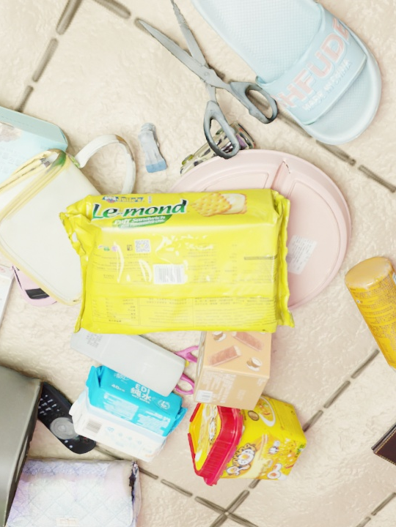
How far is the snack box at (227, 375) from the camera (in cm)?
80.6
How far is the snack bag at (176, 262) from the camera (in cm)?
72.0
